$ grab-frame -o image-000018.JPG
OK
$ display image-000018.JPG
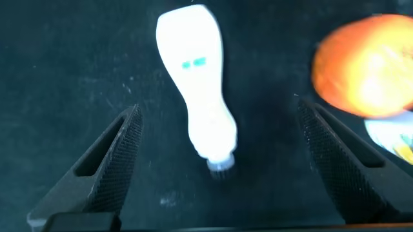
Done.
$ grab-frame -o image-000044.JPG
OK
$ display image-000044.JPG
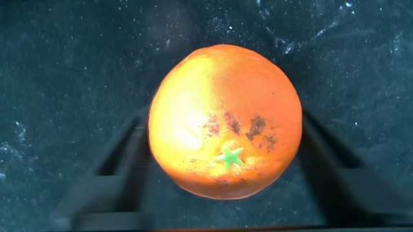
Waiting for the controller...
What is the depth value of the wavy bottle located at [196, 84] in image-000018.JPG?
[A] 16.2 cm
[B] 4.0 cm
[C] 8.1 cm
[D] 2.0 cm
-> A
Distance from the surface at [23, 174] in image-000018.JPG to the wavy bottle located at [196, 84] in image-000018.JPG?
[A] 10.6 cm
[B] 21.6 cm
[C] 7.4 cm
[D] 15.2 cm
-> B
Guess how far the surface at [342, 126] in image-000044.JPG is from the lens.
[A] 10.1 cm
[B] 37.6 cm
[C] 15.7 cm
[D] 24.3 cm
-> C
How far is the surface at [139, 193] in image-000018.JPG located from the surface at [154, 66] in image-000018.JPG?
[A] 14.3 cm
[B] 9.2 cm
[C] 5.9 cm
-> A
